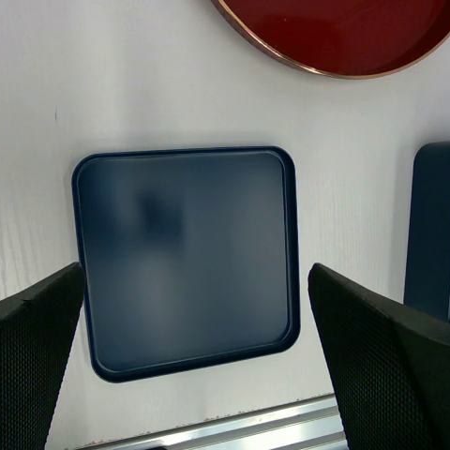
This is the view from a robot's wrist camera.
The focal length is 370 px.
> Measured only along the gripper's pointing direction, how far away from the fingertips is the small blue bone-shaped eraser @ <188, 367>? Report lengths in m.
Can't see any small blue bone-shaped eraser.
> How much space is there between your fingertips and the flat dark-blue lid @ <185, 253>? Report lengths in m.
Approx. 0.163 m.
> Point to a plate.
<344, 37>
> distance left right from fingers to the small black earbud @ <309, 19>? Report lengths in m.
Not in this picture.
